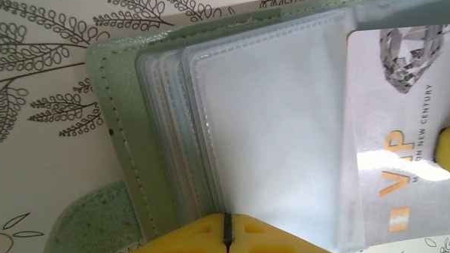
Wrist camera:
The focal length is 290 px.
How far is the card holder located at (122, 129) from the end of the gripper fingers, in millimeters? 45 mm.
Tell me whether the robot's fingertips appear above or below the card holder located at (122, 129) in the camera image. Below.
